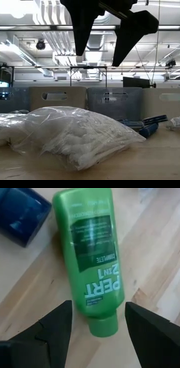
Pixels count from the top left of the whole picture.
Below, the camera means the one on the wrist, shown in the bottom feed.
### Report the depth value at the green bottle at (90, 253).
95 mm from the camera.

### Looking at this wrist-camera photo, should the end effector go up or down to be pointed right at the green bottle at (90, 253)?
Direction: up.

